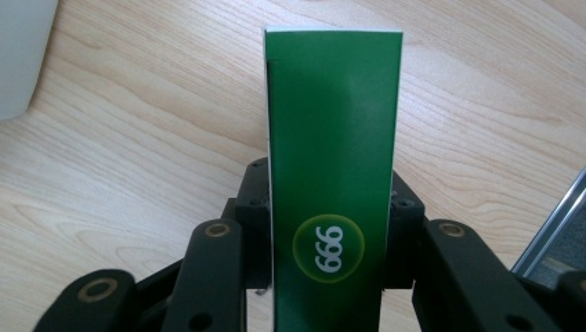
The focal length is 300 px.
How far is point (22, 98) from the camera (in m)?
0.183
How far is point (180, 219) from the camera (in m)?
0.215
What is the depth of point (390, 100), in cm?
6.6
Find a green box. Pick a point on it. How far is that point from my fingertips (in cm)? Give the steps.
Where the fingertips would meet: pixel (316, 183), depth ≈ 11.2 cm
Green box: pixel (332, 67), depth ≈ 6.4 cm
Ahead = object depth - fingertip depth = 6.4 - 11.2 = -4.8 cm
Right of the fingertips ≈ 0.0 cm
Down from the fingertips ≈ -2.8 cm
Straight-line distance = √(ahead² + right² + down²) = √((-4.8)² + 0.0² + (-2.8)²) = 5.6 cm
